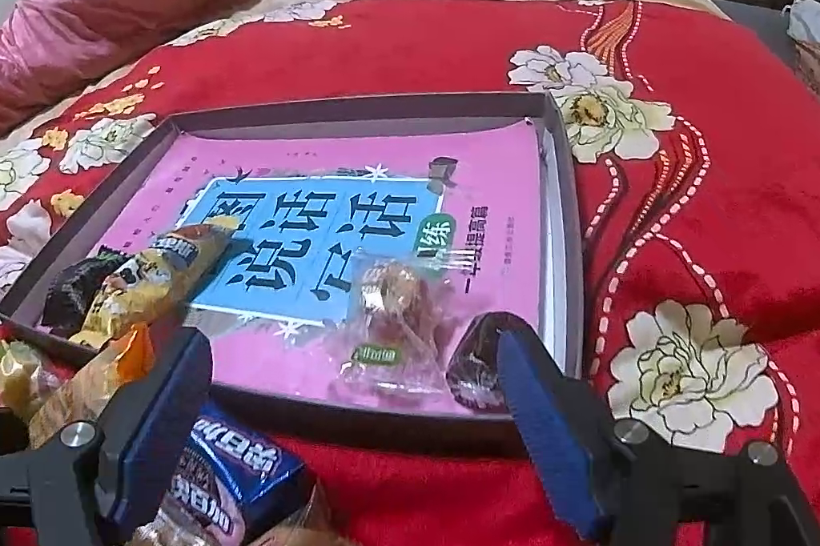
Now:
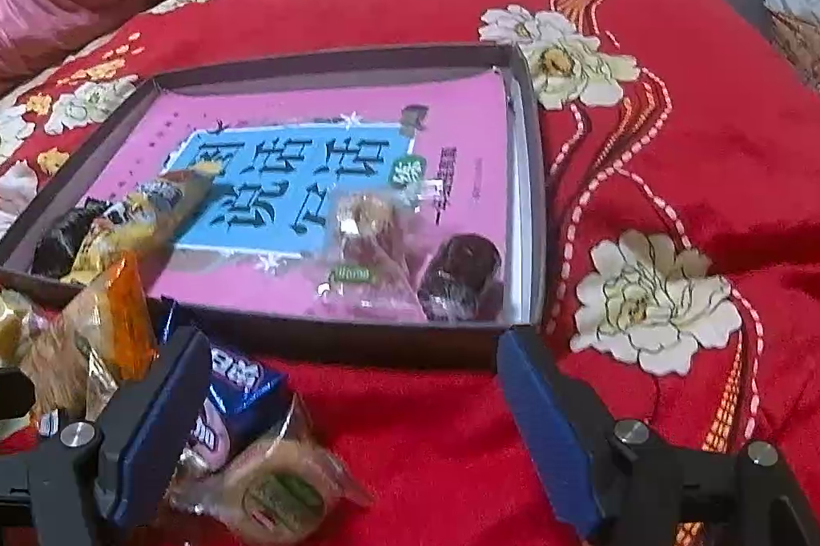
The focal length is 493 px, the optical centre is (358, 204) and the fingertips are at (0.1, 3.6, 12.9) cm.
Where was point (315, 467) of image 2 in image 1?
out of view
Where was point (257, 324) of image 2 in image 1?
[275, 405]
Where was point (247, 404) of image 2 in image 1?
[263, 491]
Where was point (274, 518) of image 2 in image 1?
out of view
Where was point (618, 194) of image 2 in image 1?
[656, 261]
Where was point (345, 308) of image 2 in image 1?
[369, 389]
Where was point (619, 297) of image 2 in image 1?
[653, 370]
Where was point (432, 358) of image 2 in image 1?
[458, 444]
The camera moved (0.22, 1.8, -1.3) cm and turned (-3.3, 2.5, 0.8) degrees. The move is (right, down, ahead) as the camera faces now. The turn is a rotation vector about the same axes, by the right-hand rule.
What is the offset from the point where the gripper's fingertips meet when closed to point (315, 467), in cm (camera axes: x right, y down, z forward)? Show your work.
Match in image 1: out of view, so can't triangulate
Depth by eye ≈ 13.9 cm
Right of the camera ≈ -1.4 cm
Down from the camera ≈ 8.3 cm
From the fingertips = (right, down, depth) - fingertips = (-1.4, 8.3, 13.9) - (0.1, 3.6, 12.9) = (-1.5, 4.7, 1.0) cm
Between the fingers? no
